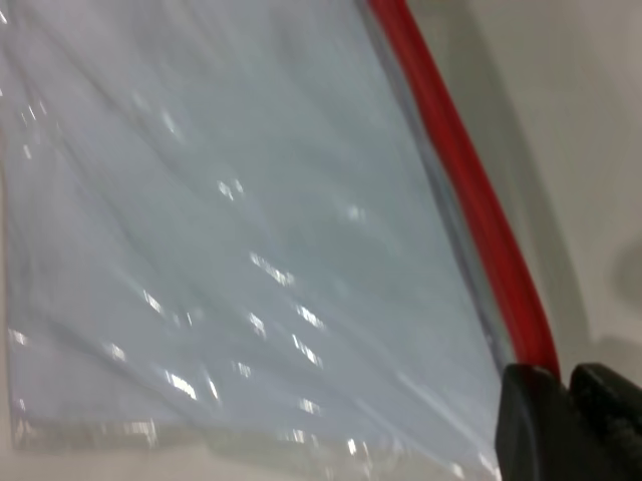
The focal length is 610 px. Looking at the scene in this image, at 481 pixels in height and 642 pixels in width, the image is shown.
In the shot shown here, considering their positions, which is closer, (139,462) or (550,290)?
(550,290)

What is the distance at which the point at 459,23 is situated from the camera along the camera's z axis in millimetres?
188

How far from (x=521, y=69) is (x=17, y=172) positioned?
0.203 metres

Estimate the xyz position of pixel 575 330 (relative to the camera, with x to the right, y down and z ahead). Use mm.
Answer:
(73, 24, 172)

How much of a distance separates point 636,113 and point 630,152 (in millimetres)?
11

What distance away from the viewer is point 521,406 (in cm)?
11.6

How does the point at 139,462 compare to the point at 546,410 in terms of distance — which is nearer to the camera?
the point at 546,410

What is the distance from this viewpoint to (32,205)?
0.256 metres

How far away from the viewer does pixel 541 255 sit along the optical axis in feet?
0.576

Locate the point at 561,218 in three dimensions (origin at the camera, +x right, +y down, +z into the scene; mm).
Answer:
(69, -8, 174)

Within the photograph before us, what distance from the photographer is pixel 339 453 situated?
194mm

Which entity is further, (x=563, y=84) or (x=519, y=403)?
(x=563, y=84)

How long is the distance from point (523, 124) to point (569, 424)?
10.5cm

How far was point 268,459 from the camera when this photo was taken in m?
0.212

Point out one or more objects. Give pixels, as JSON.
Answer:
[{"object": "red strip", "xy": [472, 190]}]

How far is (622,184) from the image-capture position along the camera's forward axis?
0.168 m

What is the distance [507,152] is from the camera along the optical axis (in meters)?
0.180

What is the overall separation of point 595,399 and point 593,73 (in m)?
0.102
